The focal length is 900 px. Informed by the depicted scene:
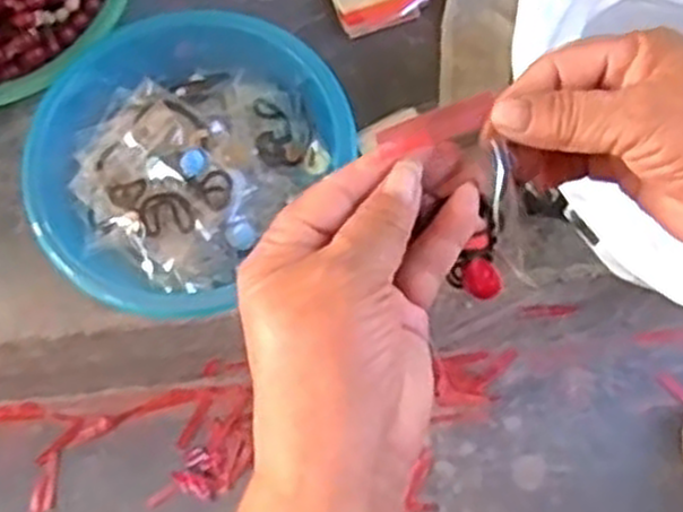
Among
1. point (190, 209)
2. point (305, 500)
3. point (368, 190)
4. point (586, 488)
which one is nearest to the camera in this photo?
point (305, 500)

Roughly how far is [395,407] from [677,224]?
0.13m

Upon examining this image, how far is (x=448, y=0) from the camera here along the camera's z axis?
2.392 ft

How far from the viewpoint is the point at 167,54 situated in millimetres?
735

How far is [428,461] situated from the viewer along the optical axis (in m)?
0.80

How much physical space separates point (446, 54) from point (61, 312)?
36.2 cm

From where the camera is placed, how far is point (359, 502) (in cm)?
28.4

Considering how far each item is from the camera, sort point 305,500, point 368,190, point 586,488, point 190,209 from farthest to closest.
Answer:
point 586,488 → point 190,209 → point 368,190 → point 305,500

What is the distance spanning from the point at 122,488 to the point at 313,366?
1.976ft

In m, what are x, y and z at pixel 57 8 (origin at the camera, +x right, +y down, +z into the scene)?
(-0.210, -0.184, 0.662)

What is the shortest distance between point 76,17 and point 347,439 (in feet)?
1.62

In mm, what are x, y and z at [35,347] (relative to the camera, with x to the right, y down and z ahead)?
(-226, 67, 679)

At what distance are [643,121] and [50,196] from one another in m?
0.44

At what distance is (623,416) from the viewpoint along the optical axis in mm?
807

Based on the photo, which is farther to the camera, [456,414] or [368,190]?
[456,414]

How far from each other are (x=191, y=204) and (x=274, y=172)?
0.227 ft

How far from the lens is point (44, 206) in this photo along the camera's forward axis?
2.028 ft

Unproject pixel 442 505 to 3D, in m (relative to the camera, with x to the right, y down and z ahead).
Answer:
(0.089, 0.217, 0.793)

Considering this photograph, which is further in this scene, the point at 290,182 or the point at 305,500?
the point at 290,182

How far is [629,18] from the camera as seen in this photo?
686 mm

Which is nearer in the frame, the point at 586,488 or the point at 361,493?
the point at 361,493

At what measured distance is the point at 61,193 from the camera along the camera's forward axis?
629 mm

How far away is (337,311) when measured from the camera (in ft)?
0.95
